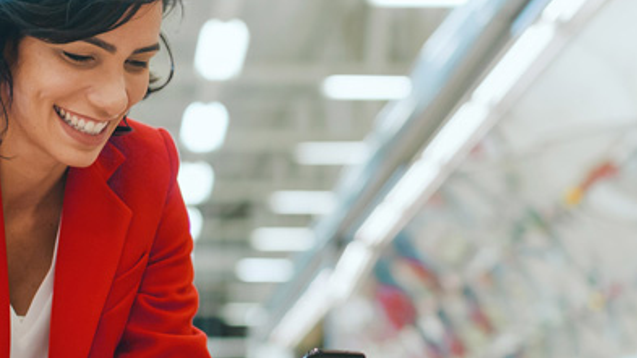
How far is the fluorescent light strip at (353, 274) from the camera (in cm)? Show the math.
Endpoints: (371, 247), (332, 301)
Physical span ≈ 36.9 cm
Span in pixels = √((371 - 332)² + (301 - 247)²) = 67 px
Focal length ≈ 1130 px
Depth = focal length × physical span / span in pixels = 1130 × 36.9 / 67 = 622.3 cm
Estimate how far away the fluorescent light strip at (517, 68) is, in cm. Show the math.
Endpoints: (550, 22), (480, 104)
Physical span ≈ 30.1 cm
Span in pixels = √((550 - 480)² + (104 - 22)²) = 108 px
Depth = focal length × physical span / span in pixels = 1130 × 30.1 / 108 = 314.9 cm
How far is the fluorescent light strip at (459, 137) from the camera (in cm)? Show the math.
Endpoints: (485, 104), (435, 162)
Physical span ≈ 25.9 cm
Span in pixels = √((485 - 435)² + (162 - 104)²) = 77 px
Depth = focal length × physical span / span in pixels = 1130 × 25.9 / 77 = 380.1 cm
